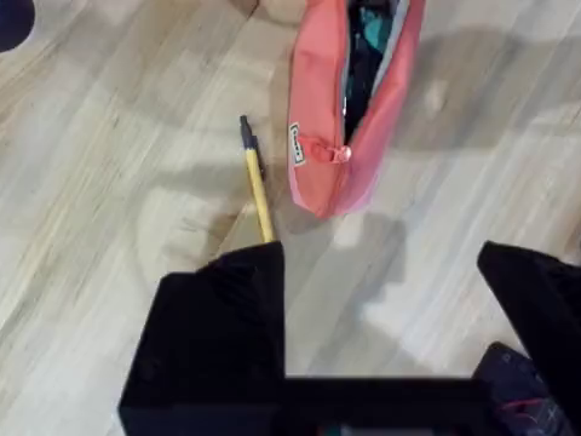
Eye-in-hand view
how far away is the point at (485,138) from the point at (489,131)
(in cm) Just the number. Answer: 0.8
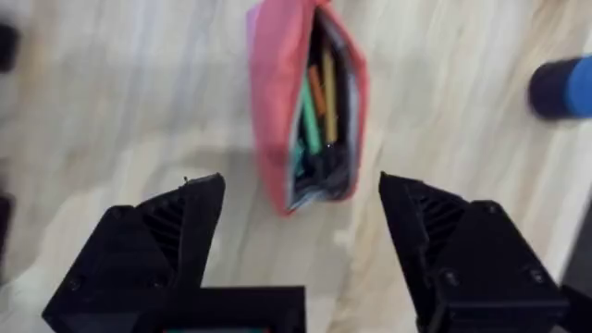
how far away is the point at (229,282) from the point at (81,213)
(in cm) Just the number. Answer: 18.3
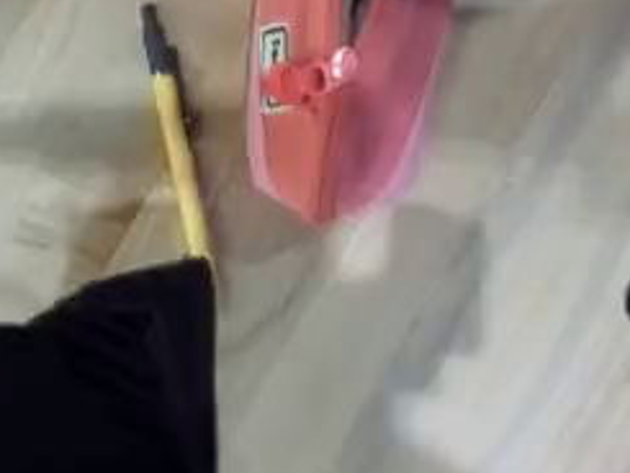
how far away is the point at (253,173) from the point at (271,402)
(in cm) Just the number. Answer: 10.8
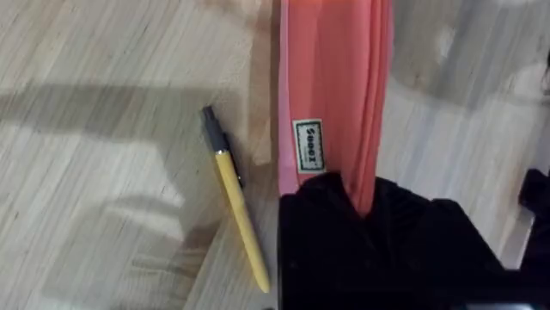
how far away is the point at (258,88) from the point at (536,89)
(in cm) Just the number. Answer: 34.9
